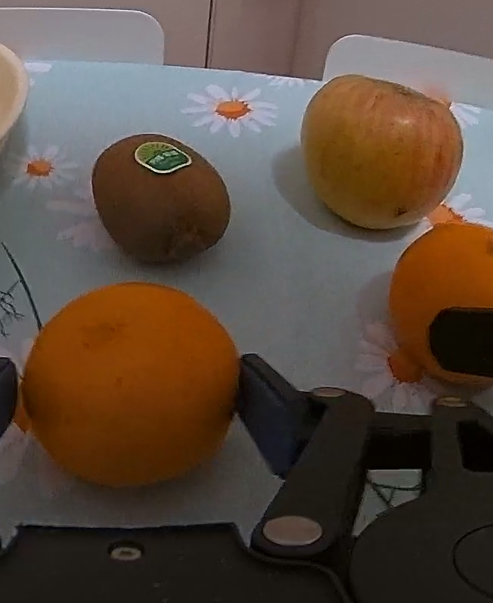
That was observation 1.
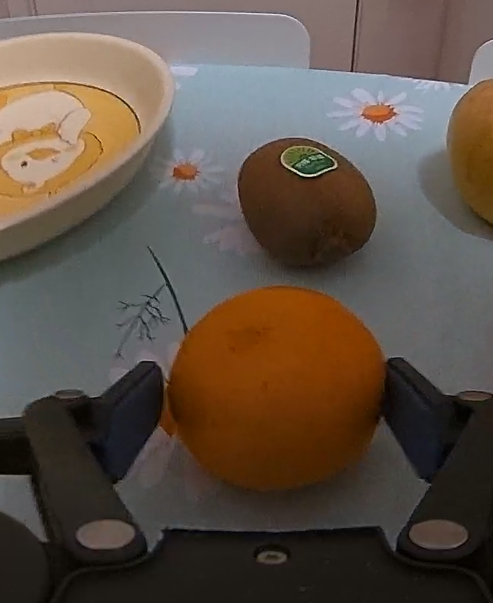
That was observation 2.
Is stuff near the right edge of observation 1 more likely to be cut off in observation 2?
Yes.
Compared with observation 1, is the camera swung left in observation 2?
Yes.
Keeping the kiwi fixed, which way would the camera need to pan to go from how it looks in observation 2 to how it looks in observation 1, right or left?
Right.
